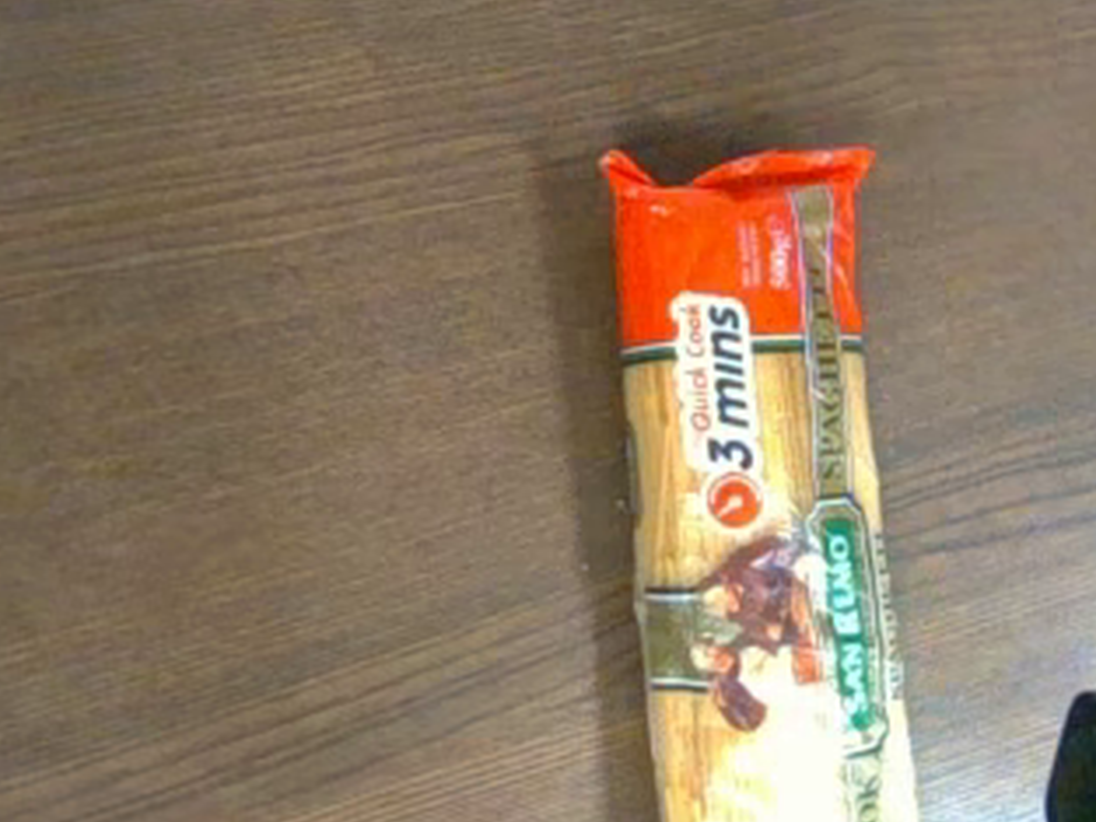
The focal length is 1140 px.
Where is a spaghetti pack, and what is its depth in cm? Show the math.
Position in the image: (768, 571)
Opposite edges: (636, 582), (883, 560)
Size in the image = √((883 - 636)² + (582 - 560)²) = 248 px
Real size ≈ 7.9 cm
Depth = focal length · real size / size in the image = 1140 · 7.9 / 248 = 36.3 cm
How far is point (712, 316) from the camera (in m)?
0.360
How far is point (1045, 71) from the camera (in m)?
0.445
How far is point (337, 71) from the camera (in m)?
0.390
